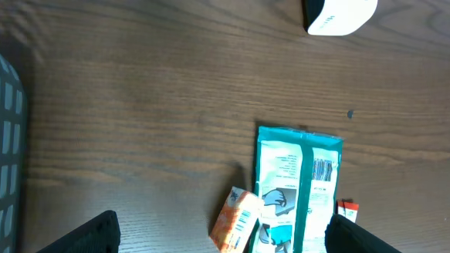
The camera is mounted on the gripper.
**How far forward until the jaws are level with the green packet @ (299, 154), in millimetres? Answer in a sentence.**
The approach depth from the fingertips to the green packet @ (299, 154) is about 228 millimetres.

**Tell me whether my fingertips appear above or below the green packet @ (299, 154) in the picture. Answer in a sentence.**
In the picture, the fingertips are below the green packet @ (299, 154).

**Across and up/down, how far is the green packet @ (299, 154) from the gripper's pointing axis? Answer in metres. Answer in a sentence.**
Aligning the claw with the green packet @ (299, 154) in gripper coordinates takes 0.099 metres to the right and 0.098 metres down.

